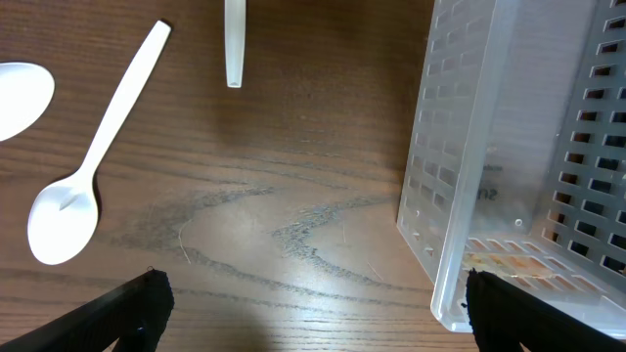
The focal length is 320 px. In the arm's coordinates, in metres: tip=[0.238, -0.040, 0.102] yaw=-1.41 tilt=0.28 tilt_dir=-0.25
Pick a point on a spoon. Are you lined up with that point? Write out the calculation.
Spoon: pixel (26, 81)
Going straight down, the gripper lands at: (294, 193)
Error right in the picture: about -0.150 m
Error up in the picture: about 0.068 m
Picture right, in the arm's axes = (cos(yaw), sin(yaw)) = (cos(-1.41), sin(-1.41)) = (0.160, -0.987)
Picture up, in the arm's axes = (-sin(yaw), cos(yaw)) = (0.987, 0.160)
Move = error right * picture right + error up * picture up = -0.150 * (0.160, -0.987) + 0.068 * (0.987, 0.160) = (0.043, 0.159) m
New position = tip + move = (0.238, -0.040) + (0.043, 0.159) = (0.281, 0.119) m
Length of the move = sqrt(0.043^2 + 0.159^2) = 0.165 m
Lined up (within 0.02 m)? 0.165 >= 0.02, so no
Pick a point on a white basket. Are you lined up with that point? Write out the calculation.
White basket: pixel (518, 140)
Going straight down, the gripper lands at: (294, 193)
Error right in the picture: about 0.151 m
Error up in the picture: about 0.035 m
Picture right, in the arm's axes = (cos(yaw), sin(yaw)) = (cos(-1.41), sin(-1.41)) = (0.160, -0.987)
Picture up, in the arm's axes = (-sin(yaw), cos(yaw)) = (0.987, 0.160)
Move = error right * picture right + error up * picture up = 0.151 * (0.160, -0.987) + 0.035 * (0.987, 0.160) = (0.059, -0.143) m
New position = tip + move = (0.238, -0.040) + (0.059, -0.143) = (0.297, -0.183) m
Length of the move = sqrt(0.059^2 + (-0.143)^2) = 0.155 m
Lined up (within 0.02 m)? 0.155 >= 0.02, so no
